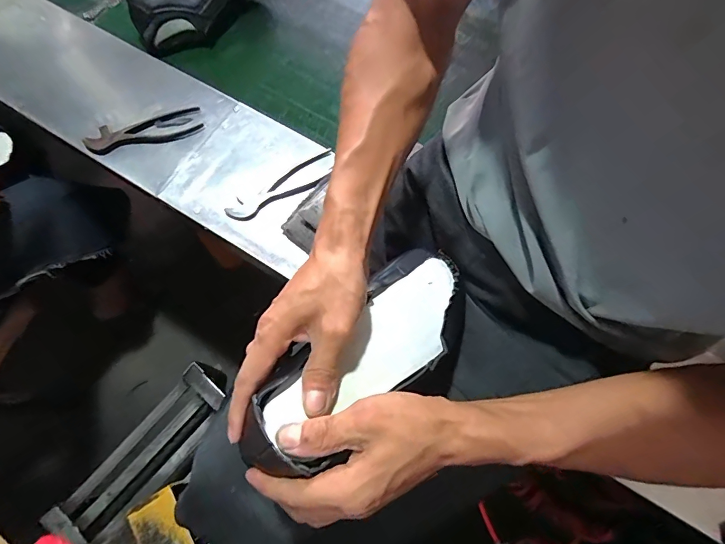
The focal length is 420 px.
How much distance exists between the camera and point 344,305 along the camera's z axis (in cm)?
30.9

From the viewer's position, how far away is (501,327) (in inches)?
17.18

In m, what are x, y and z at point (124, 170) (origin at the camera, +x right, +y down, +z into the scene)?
(-0.393, -0.167, 0.661)

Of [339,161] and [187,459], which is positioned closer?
[339,161]

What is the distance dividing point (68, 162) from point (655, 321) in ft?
3.59

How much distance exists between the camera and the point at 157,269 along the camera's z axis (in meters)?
1.30

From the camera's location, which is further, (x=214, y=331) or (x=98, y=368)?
(x=214, y=331)

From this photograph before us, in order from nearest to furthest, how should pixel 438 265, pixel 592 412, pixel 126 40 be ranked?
pixel 592 412, pixel 438 265, pixel 126 40

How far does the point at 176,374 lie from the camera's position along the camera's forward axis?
1.30m

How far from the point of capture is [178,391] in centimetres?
99.8

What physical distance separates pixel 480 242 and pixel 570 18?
210 mm

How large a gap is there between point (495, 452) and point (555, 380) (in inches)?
5.74

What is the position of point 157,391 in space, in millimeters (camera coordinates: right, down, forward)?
(-644, 375, 1267)

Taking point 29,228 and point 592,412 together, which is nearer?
point 592,412

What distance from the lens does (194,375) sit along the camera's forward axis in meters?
0.99

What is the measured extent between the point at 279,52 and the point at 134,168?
0.36 metres

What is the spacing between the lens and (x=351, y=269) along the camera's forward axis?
320 millimetres

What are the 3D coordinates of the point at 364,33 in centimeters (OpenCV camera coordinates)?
(0.0, -20.3, 35.8)

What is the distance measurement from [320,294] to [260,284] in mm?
1227

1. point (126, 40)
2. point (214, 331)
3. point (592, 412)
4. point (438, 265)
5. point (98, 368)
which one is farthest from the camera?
point (214, 331)

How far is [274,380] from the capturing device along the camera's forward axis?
0.31 m

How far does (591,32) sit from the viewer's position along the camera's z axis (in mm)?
254

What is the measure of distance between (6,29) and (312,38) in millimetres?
600
